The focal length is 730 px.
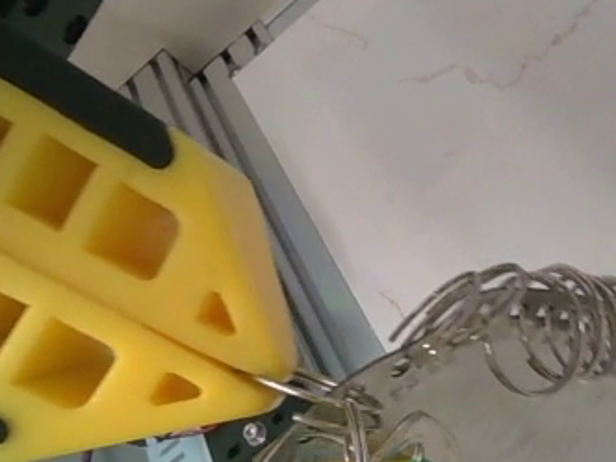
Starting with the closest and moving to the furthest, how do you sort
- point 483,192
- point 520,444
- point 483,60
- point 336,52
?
point 520,444, point 483,192, point 483,60, point 336,52

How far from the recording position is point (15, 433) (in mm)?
96

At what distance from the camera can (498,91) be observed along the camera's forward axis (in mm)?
445

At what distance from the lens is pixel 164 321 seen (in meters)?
0.10

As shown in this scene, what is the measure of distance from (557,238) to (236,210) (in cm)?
31.2

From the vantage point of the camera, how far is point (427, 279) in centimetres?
41.5

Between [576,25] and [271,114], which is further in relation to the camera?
[271,114]

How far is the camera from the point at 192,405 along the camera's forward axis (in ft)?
0.33

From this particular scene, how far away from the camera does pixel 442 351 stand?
0.439 ft

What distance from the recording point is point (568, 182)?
0.39 m

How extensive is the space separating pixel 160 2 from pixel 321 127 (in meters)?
0.23

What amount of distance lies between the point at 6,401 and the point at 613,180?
0.35 metres

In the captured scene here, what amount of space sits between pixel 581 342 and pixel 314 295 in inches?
12.51

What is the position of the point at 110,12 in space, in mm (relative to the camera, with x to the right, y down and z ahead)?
(-170, -190, 646)

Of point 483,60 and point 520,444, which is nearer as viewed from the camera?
point 520,444

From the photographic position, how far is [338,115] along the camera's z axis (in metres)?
0.52

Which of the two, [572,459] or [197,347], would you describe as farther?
[572,459]

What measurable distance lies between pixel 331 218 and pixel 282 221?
4.3 centimetres

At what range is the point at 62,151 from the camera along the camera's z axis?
3.81 inches

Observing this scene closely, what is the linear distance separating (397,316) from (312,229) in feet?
0.33

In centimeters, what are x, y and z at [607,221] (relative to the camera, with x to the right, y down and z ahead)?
(15.5, -0.5, 36.7)

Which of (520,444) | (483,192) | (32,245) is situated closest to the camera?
(32,245)

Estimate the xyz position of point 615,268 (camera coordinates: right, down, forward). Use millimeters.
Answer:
(154, 19, 354)
